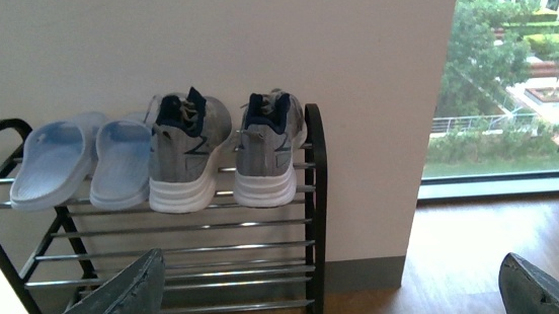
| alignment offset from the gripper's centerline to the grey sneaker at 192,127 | 0.15 metres to the left; 0.14 metres down |
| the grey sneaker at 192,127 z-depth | 0.51 metres |
